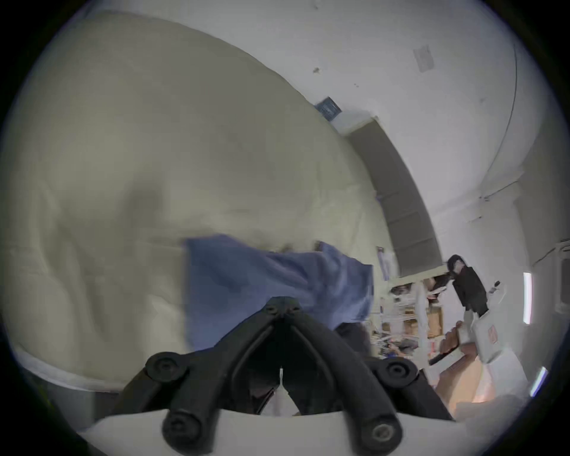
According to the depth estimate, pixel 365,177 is 94 cm from the camera.
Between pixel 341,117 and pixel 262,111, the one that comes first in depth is pixel 262,111.
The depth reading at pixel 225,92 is 29 cm.
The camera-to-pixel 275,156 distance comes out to 33 cm.
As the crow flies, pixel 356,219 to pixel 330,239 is 25 cm.
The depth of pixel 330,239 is 39 cm.
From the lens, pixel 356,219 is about 58 cm away.
